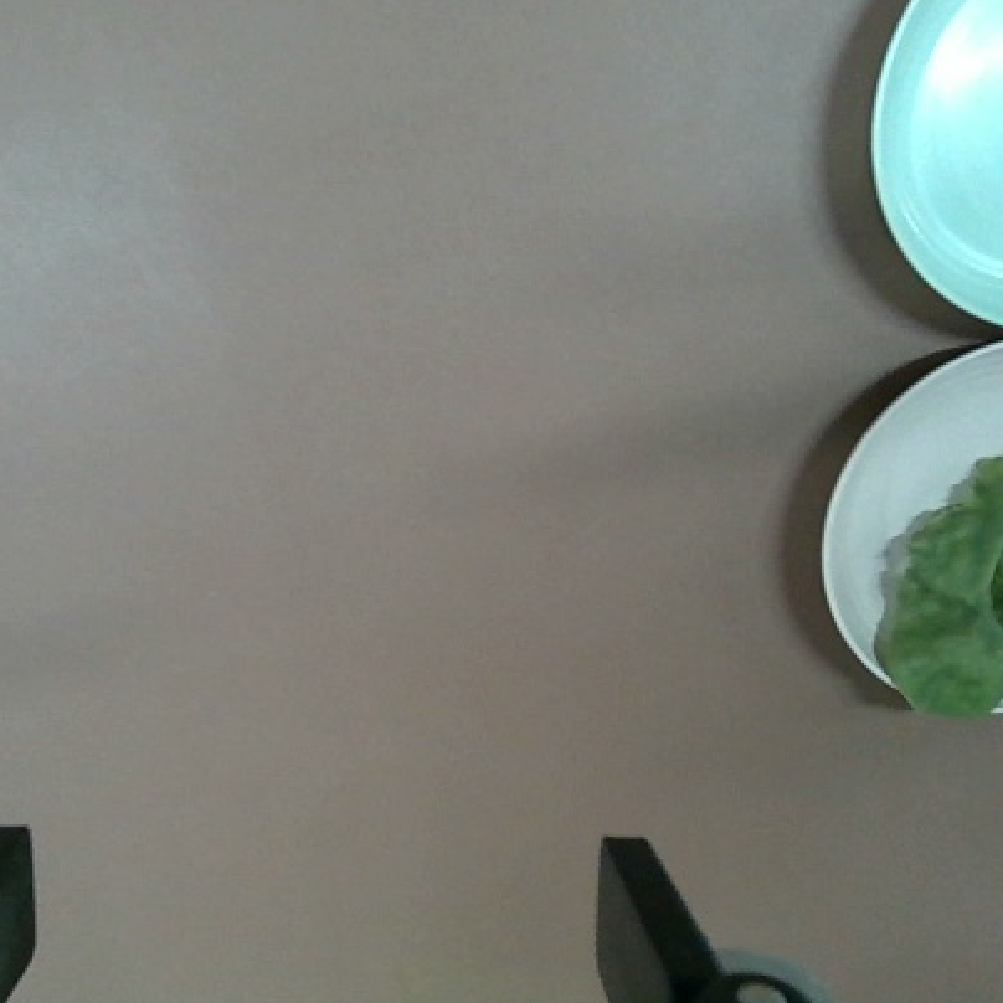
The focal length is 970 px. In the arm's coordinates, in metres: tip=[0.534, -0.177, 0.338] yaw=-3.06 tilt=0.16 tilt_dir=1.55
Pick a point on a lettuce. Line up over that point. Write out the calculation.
Lettuce: at (957, 597)
Where the gripper would land: (367, 474)
Offset right in the image ≈ 0.291 m
Offset up in the image ≈ -0.060 m
Image right, in the arm's axes = (cos(yaw), sin(yaw)) = (cos(-3.06), sin(-3.06)) = (-0.997, -0.082)
Image up, in the arm's axes = (-sin(yaw), cos(yaw)) = (0.082, -0.997)
Move = offset right × image right + offset up × image up = 0.291 × (-0.997, -0.082) + (-0.060) × (0.082, -0.997) = (-0.295, 0.036) m
Goal = tip + move = (0.534, -0.177) + (-0.295, 0.036) = (0.239, -0.141) m
Length of the move = √((-0.295)² + 0.036²) = 0.297 m
Lined up to begin with (within 0.02 m)? 0.297 ≥ 0.02, so no
